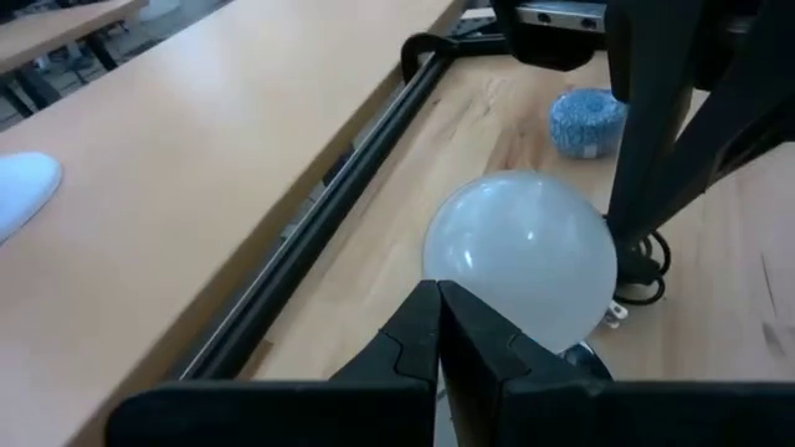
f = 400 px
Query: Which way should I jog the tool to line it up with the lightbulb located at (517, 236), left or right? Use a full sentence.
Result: Relative to my fingers, the lightbulb located at (517, 236) is on my right.
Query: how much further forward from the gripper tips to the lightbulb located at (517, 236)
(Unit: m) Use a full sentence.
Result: The remaining forward travel before the fingers are even with the lightbulb located at (517, 236) is 0.011 metres.
